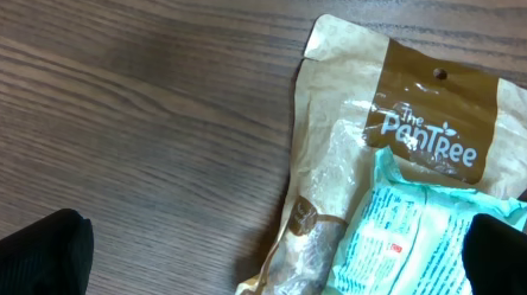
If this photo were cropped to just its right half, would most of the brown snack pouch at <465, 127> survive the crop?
yes

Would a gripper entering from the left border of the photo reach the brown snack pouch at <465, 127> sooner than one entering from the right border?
no

